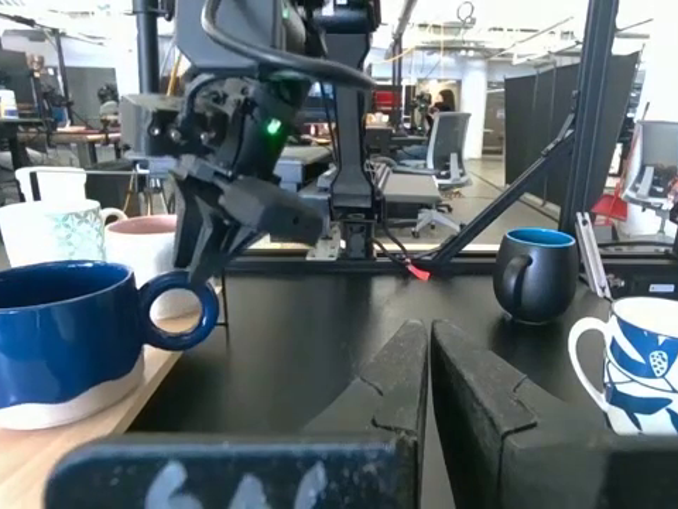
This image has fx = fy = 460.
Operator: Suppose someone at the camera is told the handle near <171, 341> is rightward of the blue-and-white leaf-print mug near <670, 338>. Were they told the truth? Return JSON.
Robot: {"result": "no"}
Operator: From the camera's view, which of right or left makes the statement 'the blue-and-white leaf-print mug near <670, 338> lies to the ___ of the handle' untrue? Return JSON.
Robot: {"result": "left"}
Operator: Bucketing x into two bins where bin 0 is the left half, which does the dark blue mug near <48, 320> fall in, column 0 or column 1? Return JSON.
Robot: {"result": "column 0"}
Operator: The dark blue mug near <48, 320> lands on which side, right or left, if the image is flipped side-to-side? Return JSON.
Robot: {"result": "right"}
